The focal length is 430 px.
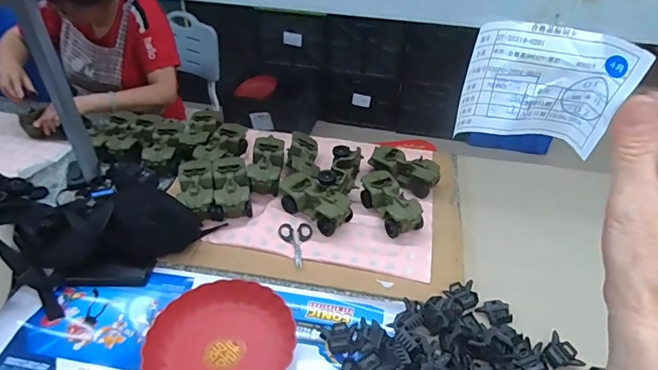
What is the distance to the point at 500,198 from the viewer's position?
1.08 metres

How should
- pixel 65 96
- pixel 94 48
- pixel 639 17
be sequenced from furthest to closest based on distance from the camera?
pixel 94 48
pixel 65 96
pixel 639 17

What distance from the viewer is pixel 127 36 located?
1.32 m

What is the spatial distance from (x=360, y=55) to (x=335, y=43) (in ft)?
0.50

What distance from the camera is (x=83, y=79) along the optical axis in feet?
4.45

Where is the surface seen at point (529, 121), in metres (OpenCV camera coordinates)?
(0.133, -0.042, 0.282)

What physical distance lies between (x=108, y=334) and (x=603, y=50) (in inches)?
32.87

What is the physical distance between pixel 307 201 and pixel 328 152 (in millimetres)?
233

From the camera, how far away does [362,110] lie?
2515 mm

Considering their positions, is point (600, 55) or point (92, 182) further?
point (92, 182)

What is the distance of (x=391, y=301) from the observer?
0.82 metres

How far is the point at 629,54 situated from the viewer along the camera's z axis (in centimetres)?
23.4

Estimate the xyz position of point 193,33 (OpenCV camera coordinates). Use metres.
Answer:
(-0.511, -0.569, 1.635)

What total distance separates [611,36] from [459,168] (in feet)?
3.12

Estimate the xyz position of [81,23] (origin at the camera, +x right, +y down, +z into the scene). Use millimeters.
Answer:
(-714, -467, 1265)

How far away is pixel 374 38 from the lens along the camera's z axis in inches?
90.57

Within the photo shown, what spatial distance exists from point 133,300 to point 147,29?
844 mm

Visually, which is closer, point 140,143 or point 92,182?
point 92,182

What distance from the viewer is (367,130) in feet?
8.33

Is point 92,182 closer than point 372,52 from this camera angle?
Yes

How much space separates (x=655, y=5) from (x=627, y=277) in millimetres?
146

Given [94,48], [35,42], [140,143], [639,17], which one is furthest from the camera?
[94,48]

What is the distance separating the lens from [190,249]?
92.1 cm
